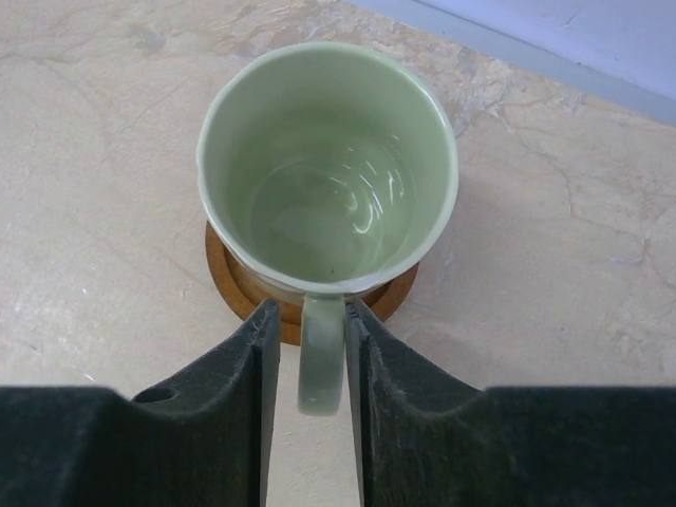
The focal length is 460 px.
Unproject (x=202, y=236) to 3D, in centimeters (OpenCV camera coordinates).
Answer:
(-7.1, -0.9, 23.6)

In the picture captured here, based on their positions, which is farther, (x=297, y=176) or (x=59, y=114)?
(x=59, y=114)

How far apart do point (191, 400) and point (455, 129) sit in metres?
0.237

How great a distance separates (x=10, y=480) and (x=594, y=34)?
33.9cm

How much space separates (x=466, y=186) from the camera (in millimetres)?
259

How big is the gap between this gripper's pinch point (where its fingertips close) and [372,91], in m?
0.078

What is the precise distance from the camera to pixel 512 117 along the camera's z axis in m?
0.272

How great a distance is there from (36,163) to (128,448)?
0.250 m

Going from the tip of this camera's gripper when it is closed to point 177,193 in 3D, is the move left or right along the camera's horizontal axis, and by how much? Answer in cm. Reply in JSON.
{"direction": "left", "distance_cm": 7.6}

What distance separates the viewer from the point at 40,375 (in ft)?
0.698

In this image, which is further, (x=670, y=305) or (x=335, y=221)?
(x=670, y=305)

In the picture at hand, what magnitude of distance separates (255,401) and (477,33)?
27.5 centimetres

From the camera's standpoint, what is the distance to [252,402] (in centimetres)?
8.6

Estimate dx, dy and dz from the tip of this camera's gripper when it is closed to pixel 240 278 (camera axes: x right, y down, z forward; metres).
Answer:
(-0.040, -0.005, 0.077)

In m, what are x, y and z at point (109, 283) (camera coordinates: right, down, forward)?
(-0.116, 0.015, 0.226)

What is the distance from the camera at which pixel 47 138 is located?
23.7 cm

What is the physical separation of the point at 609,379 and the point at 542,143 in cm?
13.5

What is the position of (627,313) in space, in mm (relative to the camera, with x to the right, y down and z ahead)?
(157, 33, 254)

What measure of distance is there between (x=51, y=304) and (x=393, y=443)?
0.220m

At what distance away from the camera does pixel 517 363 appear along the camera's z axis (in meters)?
0.241

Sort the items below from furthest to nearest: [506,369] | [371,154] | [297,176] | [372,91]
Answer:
[506,369] → [297,176] → [371,154] → [372,91]

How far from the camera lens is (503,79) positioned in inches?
10.88

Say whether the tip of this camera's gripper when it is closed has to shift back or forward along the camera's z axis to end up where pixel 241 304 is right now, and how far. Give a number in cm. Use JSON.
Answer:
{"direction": "forward", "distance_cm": 7.0}

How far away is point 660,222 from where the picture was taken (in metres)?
0.268

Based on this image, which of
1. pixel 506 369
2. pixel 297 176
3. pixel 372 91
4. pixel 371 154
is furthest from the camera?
pixel 506 369

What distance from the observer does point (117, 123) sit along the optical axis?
0.800 ft

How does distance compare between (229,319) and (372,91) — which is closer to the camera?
(372,91)
